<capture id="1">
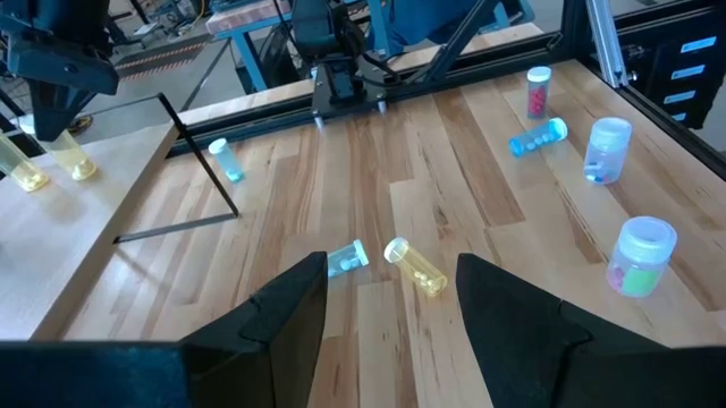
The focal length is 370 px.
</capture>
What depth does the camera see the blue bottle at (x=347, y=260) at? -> Its depth is about 0.372 metres.
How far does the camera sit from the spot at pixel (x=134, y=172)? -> Around 0.330 metres.
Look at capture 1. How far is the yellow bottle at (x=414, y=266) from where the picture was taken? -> The depth is 0.345 metres.
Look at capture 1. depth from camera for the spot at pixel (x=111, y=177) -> The camera is 0.334 metres from the spot at pixel (x=111, y=177).
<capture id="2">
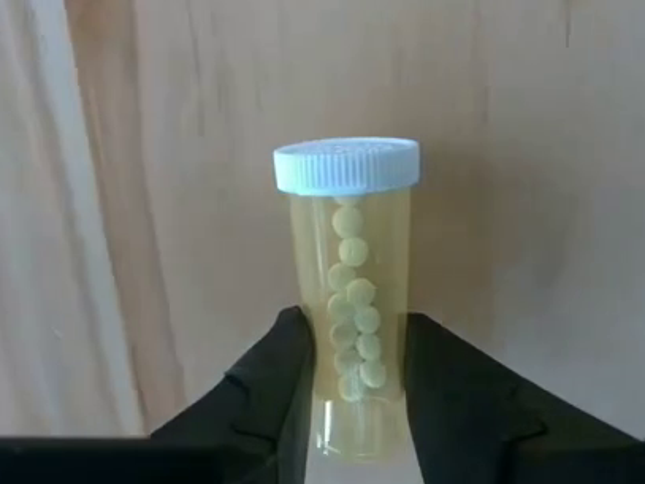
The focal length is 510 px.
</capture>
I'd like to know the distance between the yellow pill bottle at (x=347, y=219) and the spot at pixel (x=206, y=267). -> About 0.045 metres, straight-line.
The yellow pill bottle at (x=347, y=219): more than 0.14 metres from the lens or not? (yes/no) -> No.
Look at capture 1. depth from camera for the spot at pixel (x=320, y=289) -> Its depth is about 0.090 metres.
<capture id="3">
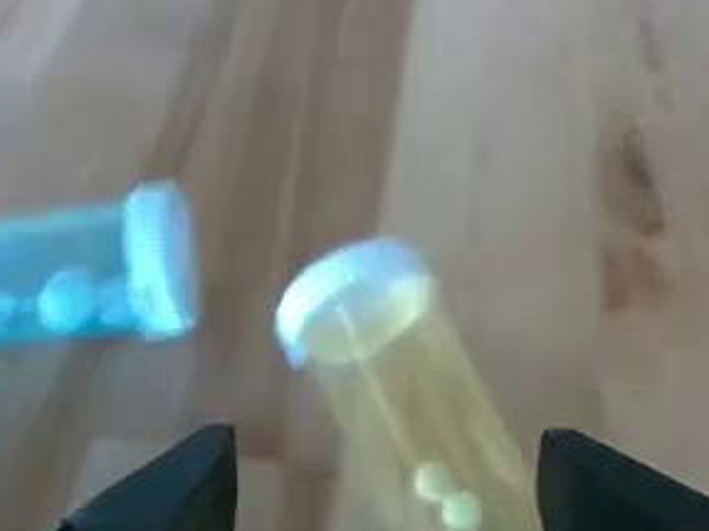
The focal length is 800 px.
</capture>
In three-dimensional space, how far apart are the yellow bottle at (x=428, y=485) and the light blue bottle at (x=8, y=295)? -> ~0.083 metres
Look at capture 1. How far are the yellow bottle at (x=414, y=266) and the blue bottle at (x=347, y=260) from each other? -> Around 0.069 metres, point to point.
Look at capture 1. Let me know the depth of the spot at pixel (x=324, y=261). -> It's roughly 0.099 metres from the lens.
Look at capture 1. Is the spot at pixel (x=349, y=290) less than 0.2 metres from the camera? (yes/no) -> No.
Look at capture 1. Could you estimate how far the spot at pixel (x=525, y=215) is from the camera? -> Around 0.372 metres.
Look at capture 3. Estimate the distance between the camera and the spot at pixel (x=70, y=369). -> 0.146 metres from the camera.
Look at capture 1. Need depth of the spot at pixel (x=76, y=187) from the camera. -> Looks like 0.337 metres.
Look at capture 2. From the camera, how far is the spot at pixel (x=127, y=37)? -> Its depth is about 0.114 metres.
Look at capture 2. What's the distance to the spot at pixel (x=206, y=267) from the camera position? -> Maybe 0.123 metres.
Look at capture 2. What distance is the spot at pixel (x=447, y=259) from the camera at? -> Estimated at 0.118 metres.
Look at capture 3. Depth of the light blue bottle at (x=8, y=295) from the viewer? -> That's 0.145 metres.
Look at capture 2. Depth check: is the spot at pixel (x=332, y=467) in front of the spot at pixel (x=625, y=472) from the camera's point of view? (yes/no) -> No.
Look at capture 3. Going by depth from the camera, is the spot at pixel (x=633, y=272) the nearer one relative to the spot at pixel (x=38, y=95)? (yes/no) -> Yes.
